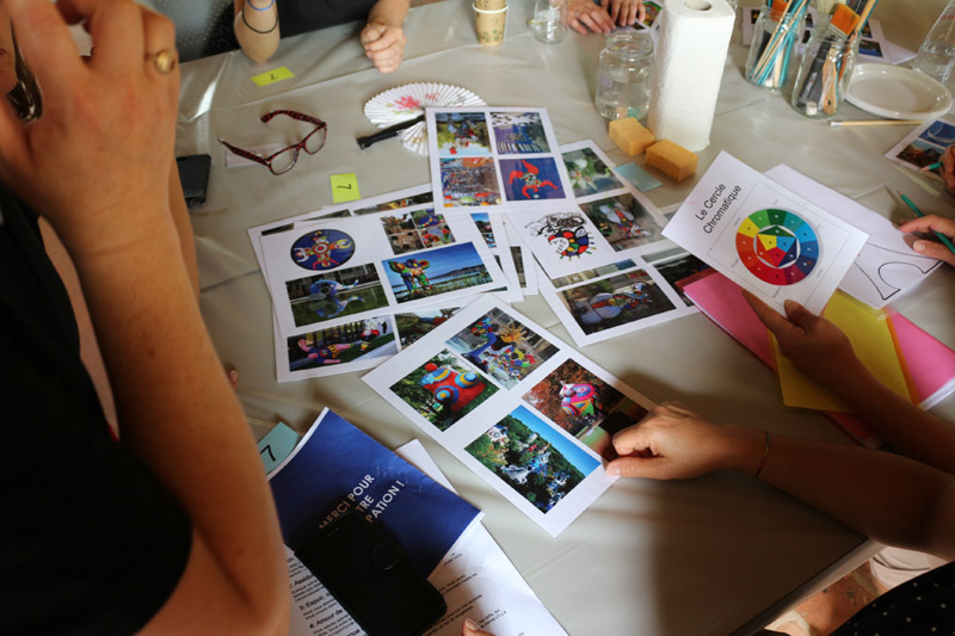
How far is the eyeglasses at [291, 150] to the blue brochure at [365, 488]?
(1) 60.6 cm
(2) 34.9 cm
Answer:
(1)
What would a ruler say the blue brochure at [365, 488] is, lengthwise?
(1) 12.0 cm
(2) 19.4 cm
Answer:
(2)
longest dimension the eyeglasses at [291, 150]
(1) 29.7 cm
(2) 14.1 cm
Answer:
(2)
